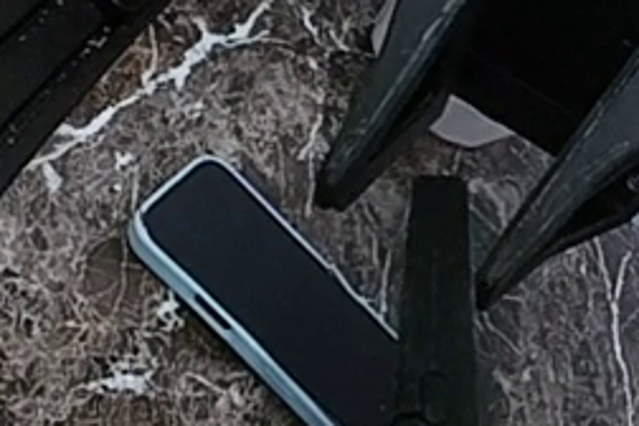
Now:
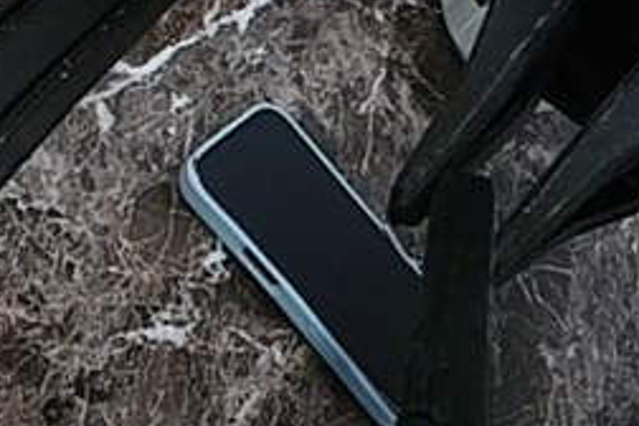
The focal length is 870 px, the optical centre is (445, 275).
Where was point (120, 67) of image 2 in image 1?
[64, 129]
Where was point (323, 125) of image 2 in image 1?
[264, 173]
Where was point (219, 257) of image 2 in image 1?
[172, 306]
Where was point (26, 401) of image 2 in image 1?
out of view
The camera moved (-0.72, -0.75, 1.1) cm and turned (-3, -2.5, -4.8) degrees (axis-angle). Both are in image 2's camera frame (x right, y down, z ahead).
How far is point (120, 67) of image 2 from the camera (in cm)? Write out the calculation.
Match in image 1: (64, 129)
Lens distortion: too large to triangulate
Depth by eye ≈ 34.5 cm
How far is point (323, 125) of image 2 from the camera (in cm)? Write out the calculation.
Match in image 1: (264, 173)
Lens distortion: small
Corrected for the turn = (264, 173) rotated by (3, 2.5, 4.8) degrees = (313, 114)
Parallax in y = 114 - 125 = -11 px
Pixels from centre = 114 - 275 = -161 px
Depth = (focal length · move down - pixels from centre · move ahead) / parallax = (870 · (-0.75) - (-161) · 1.1) / (-11) = (-652.5 - (-177.1)) / (-11) = -475.4 / (-11) = 43.2 cm
